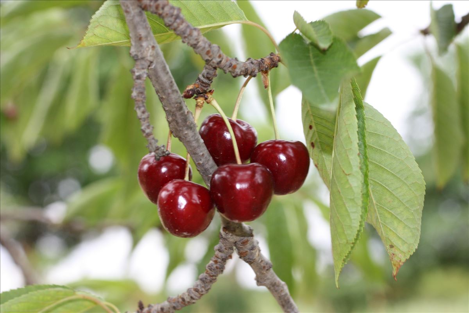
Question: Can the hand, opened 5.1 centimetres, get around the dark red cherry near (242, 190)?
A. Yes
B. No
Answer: A

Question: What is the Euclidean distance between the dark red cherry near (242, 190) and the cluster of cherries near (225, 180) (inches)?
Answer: 0.3 inches

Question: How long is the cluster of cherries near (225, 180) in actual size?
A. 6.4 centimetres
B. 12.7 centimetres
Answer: A

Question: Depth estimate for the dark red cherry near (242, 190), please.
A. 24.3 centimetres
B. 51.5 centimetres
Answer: A

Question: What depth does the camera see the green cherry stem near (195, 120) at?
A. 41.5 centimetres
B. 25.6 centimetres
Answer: B

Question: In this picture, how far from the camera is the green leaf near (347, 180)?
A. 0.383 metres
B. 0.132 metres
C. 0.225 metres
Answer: C

